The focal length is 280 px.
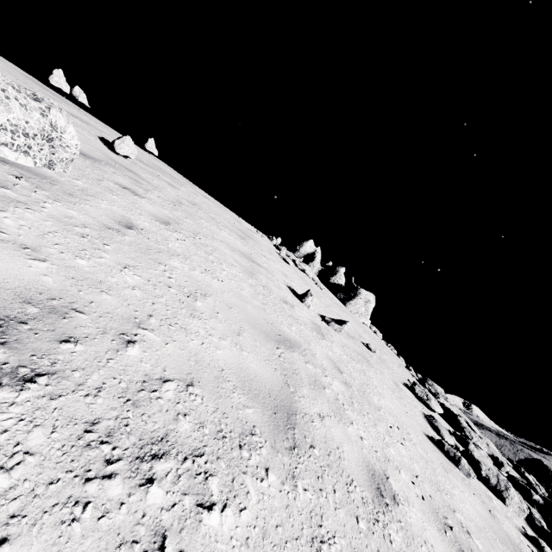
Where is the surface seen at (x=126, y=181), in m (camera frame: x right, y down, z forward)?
(-3.22, -2.03, 5.93)

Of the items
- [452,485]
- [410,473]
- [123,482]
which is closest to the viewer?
[123,482]

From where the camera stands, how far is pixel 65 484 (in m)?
1.04

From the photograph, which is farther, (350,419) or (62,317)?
(350,419)

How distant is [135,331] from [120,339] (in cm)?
18

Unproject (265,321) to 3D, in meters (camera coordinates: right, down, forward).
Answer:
(-0.17, 0.72, 4.36)

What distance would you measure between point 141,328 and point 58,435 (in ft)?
3.40

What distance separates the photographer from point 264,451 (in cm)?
191

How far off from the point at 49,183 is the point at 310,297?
635cm

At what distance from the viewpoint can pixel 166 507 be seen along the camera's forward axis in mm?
1202

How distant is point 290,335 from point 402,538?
279cm

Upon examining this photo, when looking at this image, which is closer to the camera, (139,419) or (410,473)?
(139,419)

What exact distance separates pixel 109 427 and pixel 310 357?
3.45m

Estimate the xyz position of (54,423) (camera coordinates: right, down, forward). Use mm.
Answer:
(-953, 637, 1189)

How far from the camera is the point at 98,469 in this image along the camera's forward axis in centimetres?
115

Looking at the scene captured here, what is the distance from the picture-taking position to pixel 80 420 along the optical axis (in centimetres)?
127

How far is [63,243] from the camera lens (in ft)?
8.08

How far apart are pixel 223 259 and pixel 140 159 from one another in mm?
6365

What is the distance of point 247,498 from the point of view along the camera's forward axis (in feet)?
4.95

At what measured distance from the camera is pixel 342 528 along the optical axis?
5.96 feet

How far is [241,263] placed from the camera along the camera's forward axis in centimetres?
673

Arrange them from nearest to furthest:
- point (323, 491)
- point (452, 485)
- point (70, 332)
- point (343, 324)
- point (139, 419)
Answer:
point (139, 419) < point (70, 332) < point (323, 491) < point (452, 485) < point (343, 324)
